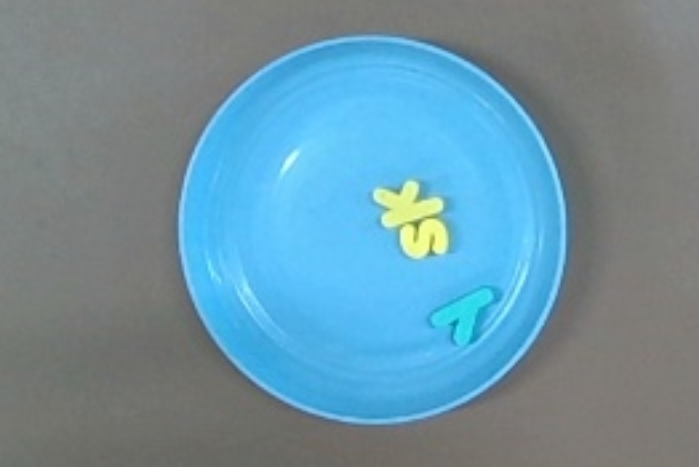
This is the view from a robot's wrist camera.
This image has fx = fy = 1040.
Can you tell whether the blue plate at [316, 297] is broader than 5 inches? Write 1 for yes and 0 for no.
1

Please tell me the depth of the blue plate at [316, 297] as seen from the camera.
21.6 inches.

